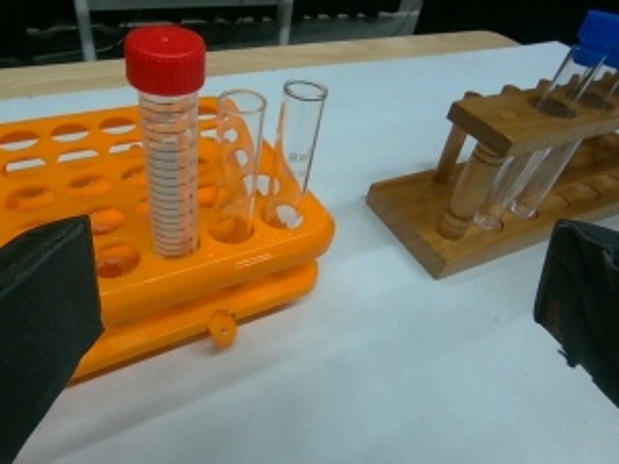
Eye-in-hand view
> Suppose the lens faces north horizontally: is the red cap at (164, 46) more to the west or east of the image centre?
West
> If the red cap at (164, 46) were nudged toward the picture's centre line, which way would it travel, left or right?
Right
